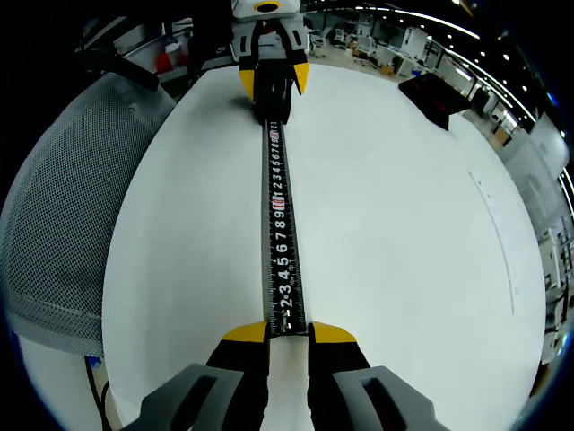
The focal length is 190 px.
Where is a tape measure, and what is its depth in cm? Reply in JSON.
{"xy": [285, 310], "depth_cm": 11.9}
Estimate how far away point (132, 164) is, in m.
0.209
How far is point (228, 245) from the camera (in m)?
0.148
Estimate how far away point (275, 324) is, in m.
0.112
